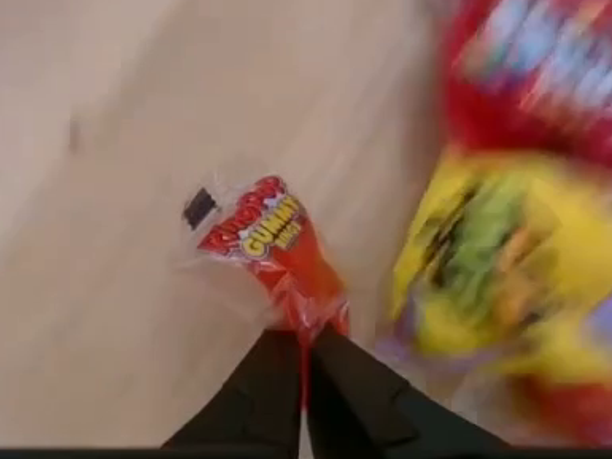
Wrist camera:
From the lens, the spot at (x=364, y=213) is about 13.9 centimeters away.
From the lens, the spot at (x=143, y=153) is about 13.2 centimeters away.
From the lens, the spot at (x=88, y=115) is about 13.1 centimeters away.
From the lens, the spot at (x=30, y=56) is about 13.1 centimeters away.
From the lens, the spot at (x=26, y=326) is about 12.0 centimeters away.
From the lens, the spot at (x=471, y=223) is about 12.4 centimeters away.
